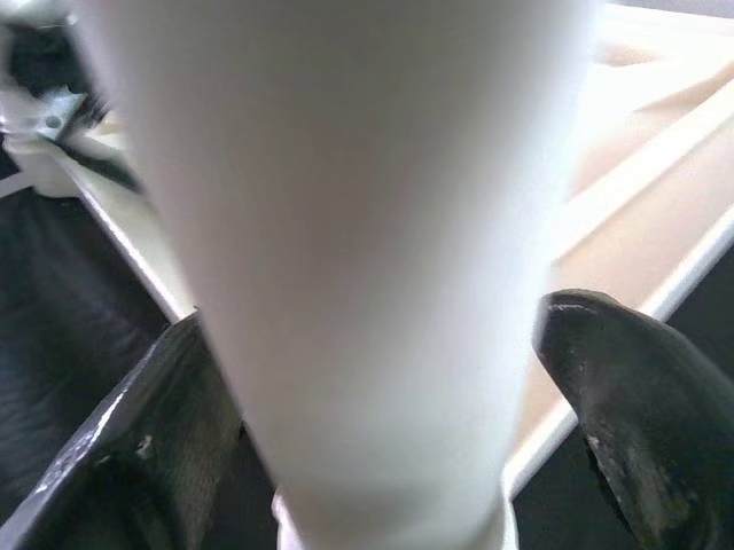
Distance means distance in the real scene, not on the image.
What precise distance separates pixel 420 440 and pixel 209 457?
3.4cm

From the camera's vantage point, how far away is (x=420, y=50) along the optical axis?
5.4 centimetres

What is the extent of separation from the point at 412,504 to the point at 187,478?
3.3 cm

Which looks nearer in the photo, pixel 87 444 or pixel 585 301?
pixel 87 444

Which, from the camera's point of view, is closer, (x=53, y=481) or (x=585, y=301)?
(x=53, y=481)

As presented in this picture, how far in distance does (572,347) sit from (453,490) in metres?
0.032

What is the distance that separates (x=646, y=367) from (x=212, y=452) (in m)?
0.067

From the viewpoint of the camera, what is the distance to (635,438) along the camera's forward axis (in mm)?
68

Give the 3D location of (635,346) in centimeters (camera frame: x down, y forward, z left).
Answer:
(1.2, 6.8, -3.9)

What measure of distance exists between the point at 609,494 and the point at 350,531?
0.049 metres

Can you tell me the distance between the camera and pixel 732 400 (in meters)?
0.058

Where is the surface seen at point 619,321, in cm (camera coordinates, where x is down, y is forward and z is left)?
(0.8, 7.1, -3.9)

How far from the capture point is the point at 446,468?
64 millimetres

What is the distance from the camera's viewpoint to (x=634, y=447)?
6.7 centimetres

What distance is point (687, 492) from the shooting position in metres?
0.059

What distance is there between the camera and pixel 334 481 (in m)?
0.064

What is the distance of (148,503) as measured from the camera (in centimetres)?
6.0

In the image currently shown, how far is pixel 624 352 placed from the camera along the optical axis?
0.070 m

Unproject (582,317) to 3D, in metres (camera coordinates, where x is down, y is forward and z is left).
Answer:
(0.008, 0.078, -0.036)

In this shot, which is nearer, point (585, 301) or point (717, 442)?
point (717, 442)
